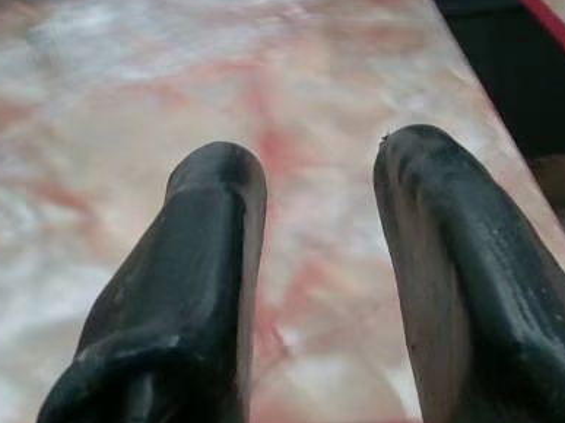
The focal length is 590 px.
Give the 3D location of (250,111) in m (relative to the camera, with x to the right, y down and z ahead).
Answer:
(-0.023, -0.073, 0.439)

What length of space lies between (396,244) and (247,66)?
1.479 feet

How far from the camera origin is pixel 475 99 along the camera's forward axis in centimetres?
39.6

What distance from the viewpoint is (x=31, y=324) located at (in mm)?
280

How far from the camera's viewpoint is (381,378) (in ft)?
0.72

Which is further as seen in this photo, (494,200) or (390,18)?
(390,18)

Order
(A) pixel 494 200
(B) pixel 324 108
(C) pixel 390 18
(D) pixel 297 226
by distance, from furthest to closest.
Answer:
1. (C) pixel 390 18
2. (B) pixel 324 108
3. (D) pixel 297 226
4. (A) pixel 494 200

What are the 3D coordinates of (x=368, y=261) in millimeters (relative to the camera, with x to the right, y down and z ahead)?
(40, 24, 274)

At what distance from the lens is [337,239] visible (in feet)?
0.95

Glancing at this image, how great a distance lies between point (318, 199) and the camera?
324mm

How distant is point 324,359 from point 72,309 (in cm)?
12.8

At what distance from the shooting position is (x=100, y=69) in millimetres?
579

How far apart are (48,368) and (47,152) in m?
0.22

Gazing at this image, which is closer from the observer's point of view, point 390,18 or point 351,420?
point 351,420

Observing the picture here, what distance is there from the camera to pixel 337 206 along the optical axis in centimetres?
31.5

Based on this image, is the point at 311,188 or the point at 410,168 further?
the point at 311,188

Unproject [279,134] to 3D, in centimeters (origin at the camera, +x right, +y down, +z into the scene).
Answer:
(-0.2, -5.1, 40.0)

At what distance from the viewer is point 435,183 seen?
7.5 cm

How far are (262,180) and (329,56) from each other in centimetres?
43.9

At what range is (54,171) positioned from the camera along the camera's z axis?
0.41 m

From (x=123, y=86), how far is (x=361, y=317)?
36.1cm

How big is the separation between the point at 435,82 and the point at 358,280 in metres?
0.22

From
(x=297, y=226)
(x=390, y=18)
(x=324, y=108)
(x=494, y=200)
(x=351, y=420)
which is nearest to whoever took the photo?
(x=494, y=200)
